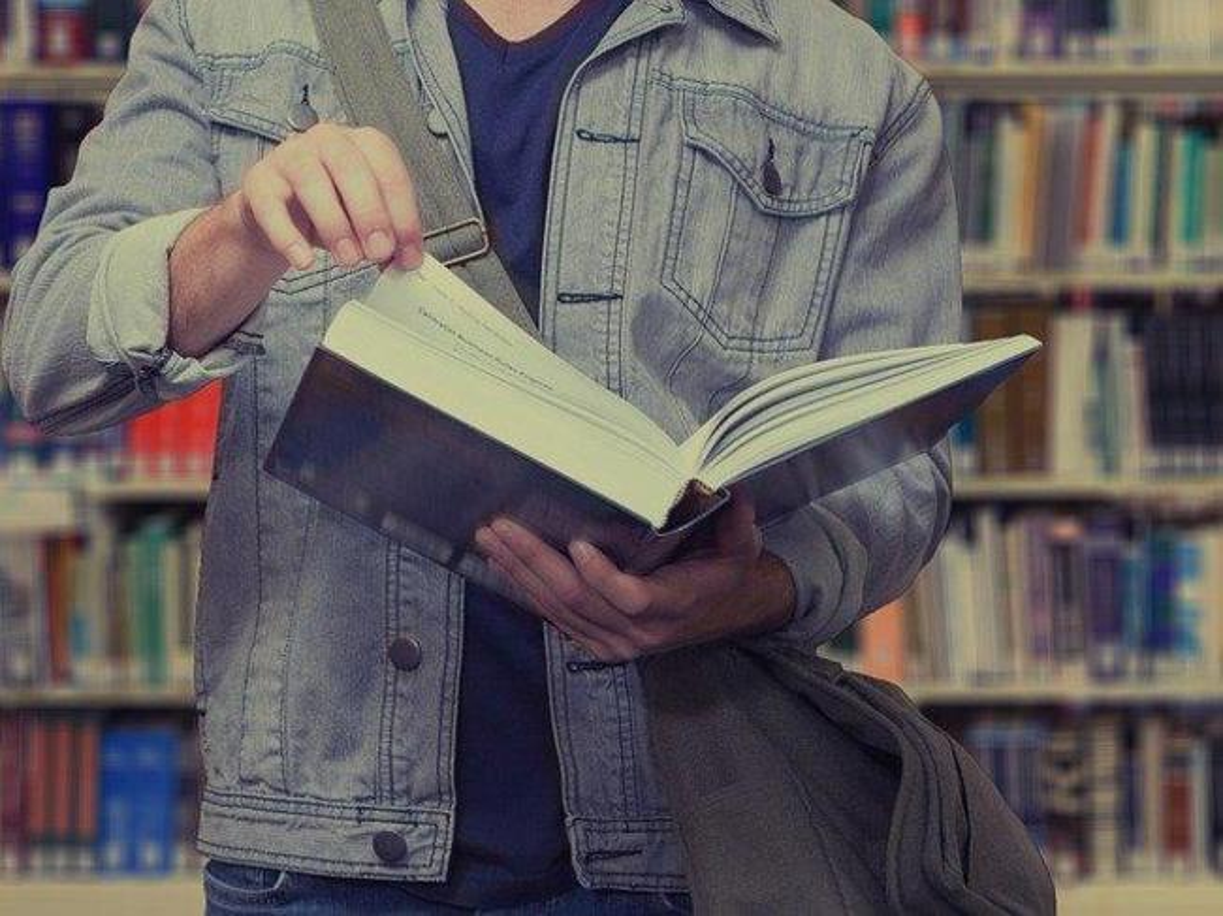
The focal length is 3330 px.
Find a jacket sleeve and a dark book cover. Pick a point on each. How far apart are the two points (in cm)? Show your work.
Jacket sleeve: at (883, 318), depth ≈ 220.7 cm
Dark book cover: at (497, 478), depth ≈ 181.7 cm
Difference across the image ≈ 26.4 cm
Depth difference = 220.7 − 181.7 = 39.0 cm
Straight-line distance = √(difference across the image² + depth difference²) = √(26.4² + 39.0²) = 47.1 cm
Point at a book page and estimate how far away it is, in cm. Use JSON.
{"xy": [508, 410], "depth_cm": 178.3}
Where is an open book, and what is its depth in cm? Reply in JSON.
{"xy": [572, 444], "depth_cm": 180.0}
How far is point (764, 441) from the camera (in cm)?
182.8
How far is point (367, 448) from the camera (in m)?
1.824
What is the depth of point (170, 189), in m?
2.104
